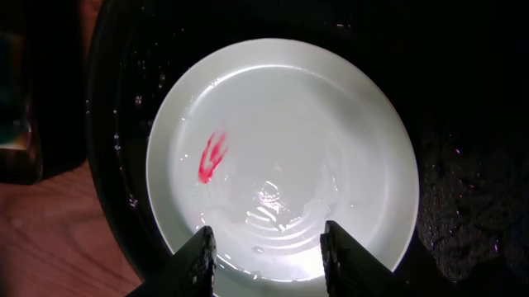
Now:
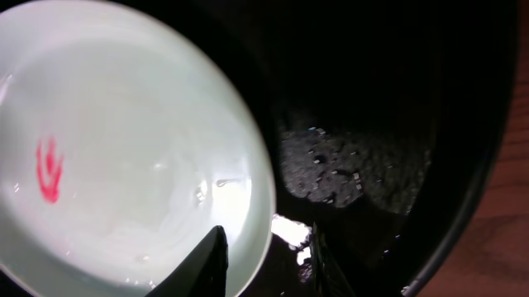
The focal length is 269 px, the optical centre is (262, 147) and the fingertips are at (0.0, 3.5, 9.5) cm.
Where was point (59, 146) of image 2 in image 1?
[228, 140]
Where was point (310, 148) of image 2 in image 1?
[455, 198]
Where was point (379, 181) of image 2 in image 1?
[523, 248]
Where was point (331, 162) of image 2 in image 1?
[474, 216]
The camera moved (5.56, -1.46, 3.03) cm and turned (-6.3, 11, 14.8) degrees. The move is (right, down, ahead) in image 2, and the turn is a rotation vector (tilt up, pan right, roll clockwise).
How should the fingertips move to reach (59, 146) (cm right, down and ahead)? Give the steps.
Match in image 1: (228, 140)
Lens distortion: small
With the camera's turn undone = (228, 140) rotated by (6.3, -11, -14.8) degrees = (169, 126)
Shift in x = 169 - 59 = 110 px
Pixels from centre = 169 - 262 = -93 px
Depth = (focal length · move right - pixels from centre · move ahead) / shift = (269 · 5.56 - (-93) · 3.03) / 110 = (1495.64 - (-281.79)) / 110 = 1777.43 / 110 = 16.2 cm
Right of the camera = (x - centre x) · depth / focal length = (59 - 262) · 16.2 / 269 = -12.2 cm
Down from the camera = (y - centre y) · depth / focal length = (146 - 147) · 16.2 / 269 = -0.1 cm
From the fingertips = (right, down, depth) - fingertips = (-12.2, -0.1, 16.2) - (0.0, 3.5, 9.5) = (-12.2, -3.6, 6.7) cm
Would the fingertips close on that exact spot? no
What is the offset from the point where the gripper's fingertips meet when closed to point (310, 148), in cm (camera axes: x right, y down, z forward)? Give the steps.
Match in image 1: (455, 198)
Lens distortion: small
With the camera's turn undone = (455, 198) rotated by (6.3, -11, -14.8) degrees = (387, 125)
Shift in x = 387 - 310 = 77 px
Pixels from centre = 387 - 262 = 125 px
Depth = (focal length · move right - pixels from centre · move ahead) / shift = (269 · 5.56 - 125 · 3.03) / 77 = (1495.64 - 378.75) / 77 = 1116.89 / 77 = 14.5 cm
Right of the camera = (x - centre x) · depth / focal length = (310 - 262) · 14.5 / 269 = 2.6 cm
Down from the camera = (y - centre y) · depth / focal length = (148 - 147) · 14.5 / 269 = 0.1 cm
From the fingertips = (right, down, depth) - fingertips = (2.6, 0.1, 14.5) - (0.0, 3.5, 9.5) = (2.6, -3.4, 5.0) cm
Would the fingertips close on that exact spot? no
